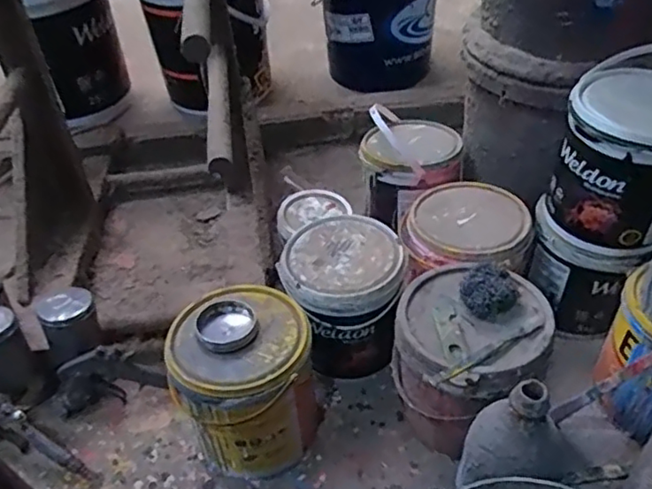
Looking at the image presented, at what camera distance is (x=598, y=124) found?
2.511 ft

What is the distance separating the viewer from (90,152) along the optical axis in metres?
1.451

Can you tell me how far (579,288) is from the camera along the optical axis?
924mm

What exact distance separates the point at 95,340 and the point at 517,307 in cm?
61.9

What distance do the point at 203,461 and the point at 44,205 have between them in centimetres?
58.7

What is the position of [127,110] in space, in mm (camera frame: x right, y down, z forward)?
(-525, -355, 1635)

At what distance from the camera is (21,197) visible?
3.556 ft

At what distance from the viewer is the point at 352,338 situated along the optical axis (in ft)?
2.893

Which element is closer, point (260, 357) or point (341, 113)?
point (260, 357)

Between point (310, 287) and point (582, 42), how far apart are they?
52.6 cm

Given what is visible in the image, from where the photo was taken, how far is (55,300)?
0.924 meters

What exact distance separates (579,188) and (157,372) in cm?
66.0

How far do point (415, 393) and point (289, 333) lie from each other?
183 mm

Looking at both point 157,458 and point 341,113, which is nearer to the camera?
point 157,458

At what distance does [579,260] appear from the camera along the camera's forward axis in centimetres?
88.5

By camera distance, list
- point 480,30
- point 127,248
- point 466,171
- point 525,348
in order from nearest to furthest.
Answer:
point 525,348, point 480,30, point 466,171, point 127,248

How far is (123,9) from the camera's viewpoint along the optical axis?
1.927 meters

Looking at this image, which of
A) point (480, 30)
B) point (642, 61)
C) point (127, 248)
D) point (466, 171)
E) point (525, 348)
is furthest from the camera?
point (127, 248)

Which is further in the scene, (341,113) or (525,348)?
(341,113)

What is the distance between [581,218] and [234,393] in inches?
20.50

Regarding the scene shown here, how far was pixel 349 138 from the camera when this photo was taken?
1.462 m

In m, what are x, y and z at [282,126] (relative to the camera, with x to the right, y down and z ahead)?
(-0.104, -0.285, 1.482)

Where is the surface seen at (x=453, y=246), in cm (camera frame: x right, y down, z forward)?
(18.2, 0.3, 86.5)
